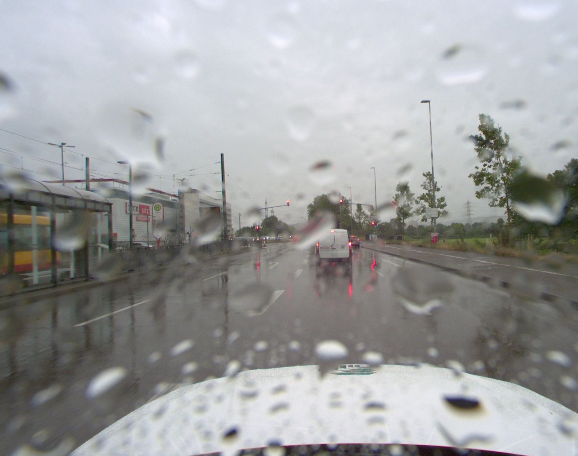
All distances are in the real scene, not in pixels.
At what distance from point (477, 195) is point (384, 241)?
28093mm

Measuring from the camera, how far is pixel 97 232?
13293mm

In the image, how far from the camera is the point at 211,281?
471 inches

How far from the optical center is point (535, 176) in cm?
1712

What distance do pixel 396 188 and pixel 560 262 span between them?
1275 inches

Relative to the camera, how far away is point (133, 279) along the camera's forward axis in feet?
45.8

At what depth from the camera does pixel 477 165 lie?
1821 cm

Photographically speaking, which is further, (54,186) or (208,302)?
(54,186)

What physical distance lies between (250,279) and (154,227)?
8.30m

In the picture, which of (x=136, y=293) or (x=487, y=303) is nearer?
(x=487, y=303)

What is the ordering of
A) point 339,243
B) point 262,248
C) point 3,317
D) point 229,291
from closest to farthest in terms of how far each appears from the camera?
point 3,317 < point 229,291 < point 339,243 < point 262,248

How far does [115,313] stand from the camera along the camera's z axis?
25.1 ft

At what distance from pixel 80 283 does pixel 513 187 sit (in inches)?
772

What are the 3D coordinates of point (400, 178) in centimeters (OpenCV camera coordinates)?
(1471, -638, 4322)

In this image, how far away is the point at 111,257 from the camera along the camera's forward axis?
14088mm

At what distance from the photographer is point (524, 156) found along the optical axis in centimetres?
1691

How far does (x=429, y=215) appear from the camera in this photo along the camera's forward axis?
88.7ft

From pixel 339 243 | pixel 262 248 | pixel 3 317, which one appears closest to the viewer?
pixel 3 317

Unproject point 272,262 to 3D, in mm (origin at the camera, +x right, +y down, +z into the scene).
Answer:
(-2858, 7425, 76074)

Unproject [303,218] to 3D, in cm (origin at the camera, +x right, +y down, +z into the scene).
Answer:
(77, -43, 1597)

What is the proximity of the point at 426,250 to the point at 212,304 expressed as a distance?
19.6 metres

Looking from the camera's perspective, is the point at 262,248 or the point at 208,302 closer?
the point at 208,302

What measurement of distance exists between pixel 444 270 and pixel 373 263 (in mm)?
36897
